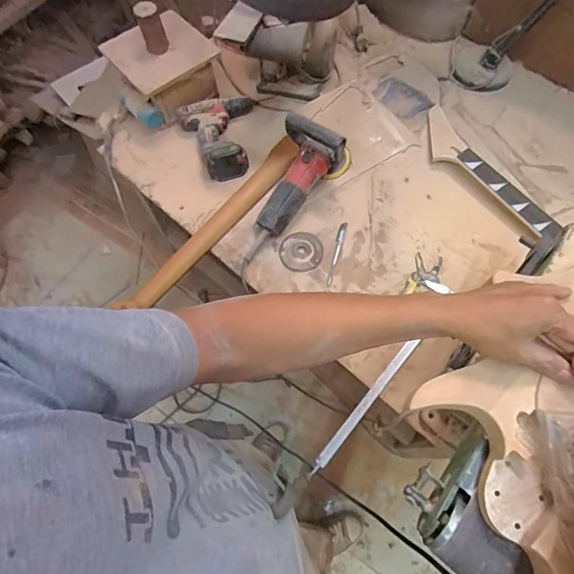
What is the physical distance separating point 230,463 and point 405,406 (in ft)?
1.151

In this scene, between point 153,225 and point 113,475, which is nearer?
point 113,475

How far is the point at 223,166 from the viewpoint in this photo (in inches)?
33.47

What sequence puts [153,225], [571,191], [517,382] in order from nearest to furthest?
[517,382]
[571,191]
[153,225]

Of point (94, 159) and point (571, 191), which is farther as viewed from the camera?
point (94, 159)

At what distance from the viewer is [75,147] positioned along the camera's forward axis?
1.658m

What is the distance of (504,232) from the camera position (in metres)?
0.776

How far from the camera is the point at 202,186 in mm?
874

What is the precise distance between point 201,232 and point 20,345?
0.595m

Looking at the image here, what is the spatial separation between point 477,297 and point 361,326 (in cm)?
12.1

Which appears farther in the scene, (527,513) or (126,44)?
(126,44)

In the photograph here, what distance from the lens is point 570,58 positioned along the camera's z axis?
87.3cm

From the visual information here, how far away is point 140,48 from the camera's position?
2.864 ft

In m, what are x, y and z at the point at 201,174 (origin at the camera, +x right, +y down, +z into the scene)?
(-0.191, -0.256, 0.895)

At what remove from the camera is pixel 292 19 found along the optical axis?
0.690 metres

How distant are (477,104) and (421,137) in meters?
0.175

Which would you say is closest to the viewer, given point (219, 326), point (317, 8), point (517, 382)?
point (219, 326)

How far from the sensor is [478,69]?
3.088ft

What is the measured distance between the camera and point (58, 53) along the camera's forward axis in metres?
1.625

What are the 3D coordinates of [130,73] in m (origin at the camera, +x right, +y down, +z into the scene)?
(-0.332, -0.458, 0.842)

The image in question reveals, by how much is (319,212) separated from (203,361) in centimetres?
54.9

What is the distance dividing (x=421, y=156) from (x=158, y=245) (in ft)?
3.670

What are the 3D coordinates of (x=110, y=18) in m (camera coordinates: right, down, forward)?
(-0.831, -1.277, 1.863)
